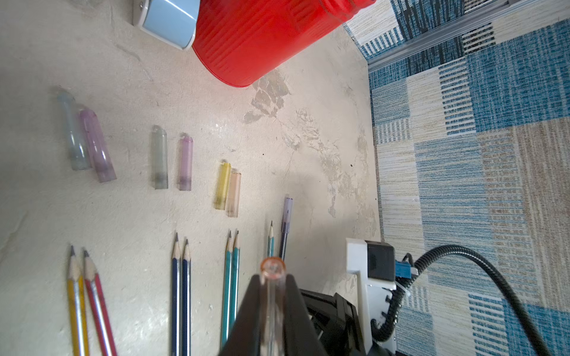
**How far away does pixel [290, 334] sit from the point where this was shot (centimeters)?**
about 6.4 centimeters

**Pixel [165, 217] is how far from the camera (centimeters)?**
about 17.2 centimeters

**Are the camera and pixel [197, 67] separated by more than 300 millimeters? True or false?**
false

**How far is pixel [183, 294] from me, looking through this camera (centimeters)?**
about 17.4 centimeters

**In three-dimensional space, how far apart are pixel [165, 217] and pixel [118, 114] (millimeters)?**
about 85 millimeters

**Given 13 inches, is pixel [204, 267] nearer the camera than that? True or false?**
true

